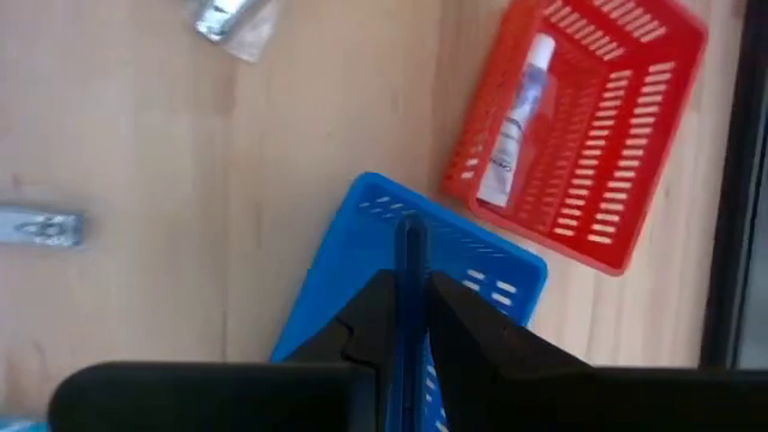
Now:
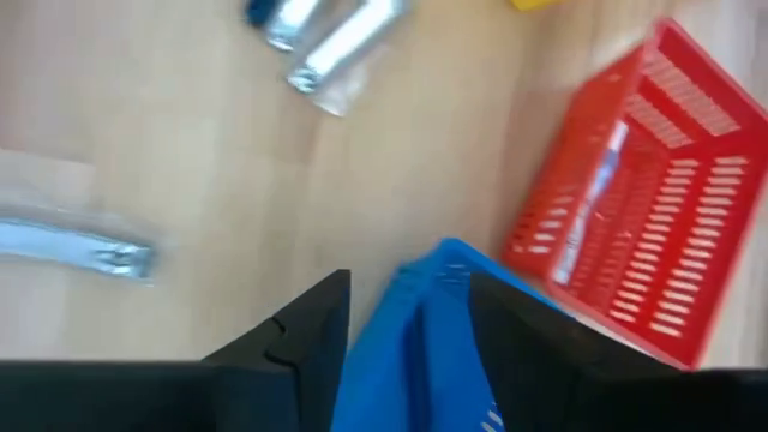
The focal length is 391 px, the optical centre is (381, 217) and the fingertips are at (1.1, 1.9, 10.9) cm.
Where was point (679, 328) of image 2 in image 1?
[612, 235]
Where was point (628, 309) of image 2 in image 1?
[569, 225]
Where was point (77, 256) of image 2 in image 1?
[4, 232]
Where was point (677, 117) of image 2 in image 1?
[606, 26]
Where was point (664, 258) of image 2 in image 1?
[600, 172]
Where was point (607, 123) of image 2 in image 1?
[525, 37]
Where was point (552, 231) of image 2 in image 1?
[479, 154]
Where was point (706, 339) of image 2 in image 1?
[634, 241]
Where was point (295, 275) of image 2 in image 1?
[235, 229]
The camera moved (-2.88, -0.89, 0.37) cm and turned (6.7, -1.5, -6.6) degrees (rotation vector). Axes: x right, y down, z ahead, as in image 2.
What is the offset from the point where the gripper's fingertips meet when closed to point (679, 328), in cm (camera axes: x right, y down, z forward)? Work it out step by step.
Match in image 1: (612, 235)
Lens distortion: small
Without the rotation = (612, 235) rotated by (-6.7, 1.5, 6.6) degrees = (624, 310)
Disparity in x = 624 - 679 = -55 px
Pixels from centre = 624 - 381 = 243 px
Depth = (focal length * move right - pixels from centre * move ahead) / disparity = (391 * (-2.88) - 243 * 0.37) / (-55) = (-1126.08 - 89.91) / (-55) = -1215.99 / (-55) = 22.1 cm
Right of the camera: about 17.1 cm
Down from the camera: about 6.4 cm
From the fingertips = (right, down, depth) - fingertips = (17.1, 6.4, 22.1) - (1.1, 1.9, 10.9) = (16.0, 4.5, 11.2) cm
Between the fingers? no
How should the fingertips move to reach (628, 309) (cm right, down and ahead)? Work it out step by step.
Match in image 1: (569, 225)
Lens distortion: small
Without the rotation = (569, 225) rotated by (-6.7, 1.5, 6.6) degrees = (579, 294)
Disparity in x = 579 - 628 = -49 px
Pixels from centre = 579 - 381 = 198 px
Depth = (focal length * move right - pixels from centre * move ahead) / disparity = (391 * (-2.88) - 198 * 0.37) / (-49) = (-1126.08 - 73.26) / (-49) = -1199.34 / (-49) = 24.5 cm
Right of the camera = (x - centre x) * depth / focal length = (628 - 381) * 24.5 / 391 = 15.5 cm
Down from the camera = (y - centre y) * depth / focal length = (309 - 217) * 24.5 / 391 = 5.8 cm
From the fingertips = (right, down, depth) - fingertips = (15.5, 5.8, 24.5) - (1.1, 1.9, 10.9) = (14.4, 3.9, 13.6) cm
Between the fingers? no
